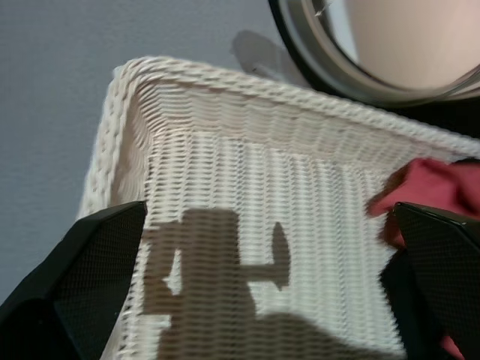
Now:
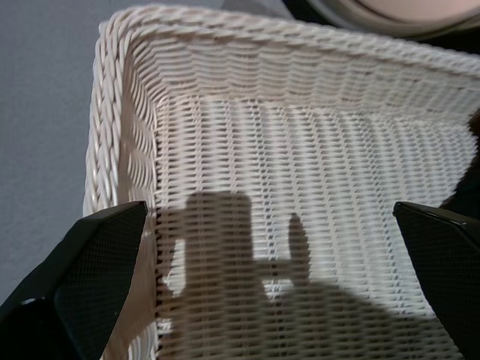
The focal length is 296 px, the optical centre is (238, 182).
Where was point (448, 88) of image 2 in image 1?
[410, 152]
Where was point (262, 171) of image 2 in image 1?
[238, 203]
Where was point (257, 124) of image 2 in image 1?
[240, 162]
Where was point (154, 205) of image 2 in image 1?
hidden
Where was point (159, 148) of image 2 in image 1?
[150, 172]
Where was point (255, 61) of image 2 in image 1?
[243, 110]
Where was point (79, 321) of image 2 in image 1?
on the gripper
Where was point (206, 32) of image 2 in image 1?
[203, 83]
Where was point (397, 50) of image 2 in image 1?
[365, 116]
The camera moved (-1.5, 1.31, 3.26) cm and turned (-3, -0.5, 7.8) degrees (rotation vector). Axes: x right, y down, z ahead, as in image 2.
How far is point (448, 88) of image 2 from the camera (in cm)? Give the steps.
Same point in image 1: (410, 152)
Lens distortion: small
Without the rotation = (410, 152) rotated by (3, 0.5, -7.8) degrees = (408, 112)
Disparity in x = 408 - 448 = -40 px
Pixels from centre = 408 - 238 = 170 px
Depth = (focal length * move right - pixels from centre * move ahead) / disparity = (296 * (-1.5) - 170 * 3.26) / (-40) = (-444 - 554.2) / (-40) = -998.2 / (-40) = 25.0 cm
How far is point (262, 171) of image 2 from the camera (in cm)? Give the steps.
Same point in image 1: (238, 203)
Lens distortion: small
Without the rotation = (238, 203) rotated by (3, 0.5, -7.8) degrees = (242, 187)
Disparity in x = 242 - 262 = -20 px
Pixels from centre = 242 - 238 = 4 px
Depth = (focal length * move right - pixels from centre * move ahead) / disparity = (296 * (-1.5) - 4 * 3.26) / (-20) = (-444 - 13.04) / (-20) = -457.04 / (-20) = 22.9 cm
